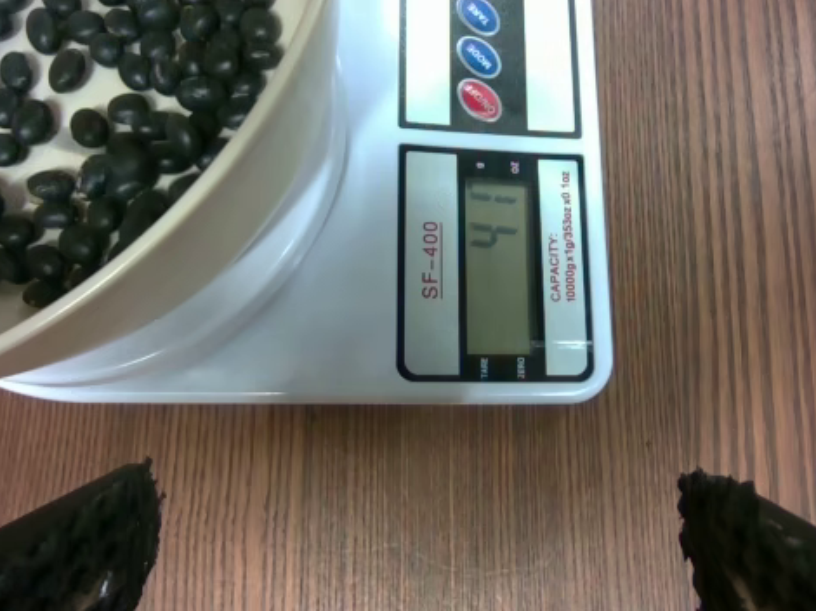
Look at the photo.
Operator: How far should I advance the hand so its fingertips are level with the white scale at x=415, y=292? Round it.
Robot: 3 inches in the pointing direction.
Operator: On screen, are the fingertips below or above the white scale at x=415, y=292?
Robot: The fingertips appear below the white scale at x=415, y=292 in the camera image.
